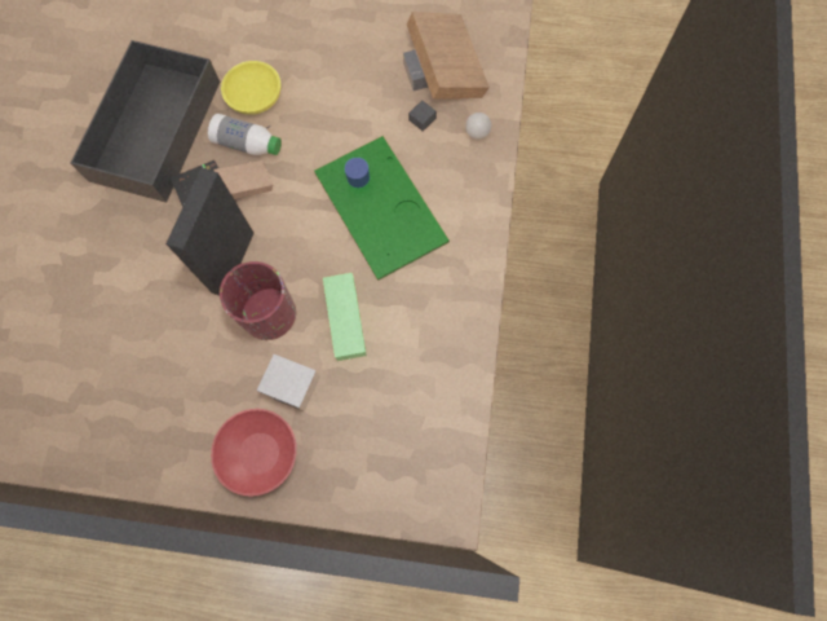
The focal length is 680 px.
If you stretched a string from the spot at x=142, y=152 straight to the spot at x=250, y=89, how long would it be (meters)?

0.21 m

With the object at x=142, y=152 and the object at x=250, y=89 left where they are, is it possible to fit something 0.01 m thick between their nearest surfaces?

yep

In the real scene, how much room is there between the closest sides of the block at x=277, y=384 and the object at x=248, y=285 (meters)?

0.03 m

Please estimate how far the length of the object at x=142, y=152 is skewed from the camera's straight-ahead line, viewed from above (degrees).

20 deg

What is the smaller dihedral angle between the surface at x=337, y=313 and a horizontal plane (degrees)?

0 deg

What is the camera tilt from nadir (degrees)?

18 deg

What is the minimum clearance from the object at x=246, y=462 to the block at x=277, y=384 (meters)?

0.02 m

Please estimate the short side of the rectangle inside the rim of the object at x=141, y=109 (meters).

0.14 m

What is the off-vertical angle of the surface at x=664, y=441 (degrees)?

0 deg

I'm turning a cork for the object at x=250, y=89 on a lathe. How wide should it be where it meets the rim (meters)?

0.09 m

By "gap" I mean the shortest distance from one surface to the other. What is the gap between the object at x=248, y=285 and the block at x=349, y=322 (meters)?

0.05 m

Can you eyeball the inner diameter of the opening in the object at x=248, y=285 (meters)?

0.08 m

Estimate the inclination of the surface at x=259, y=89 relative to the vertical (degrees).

90 deg

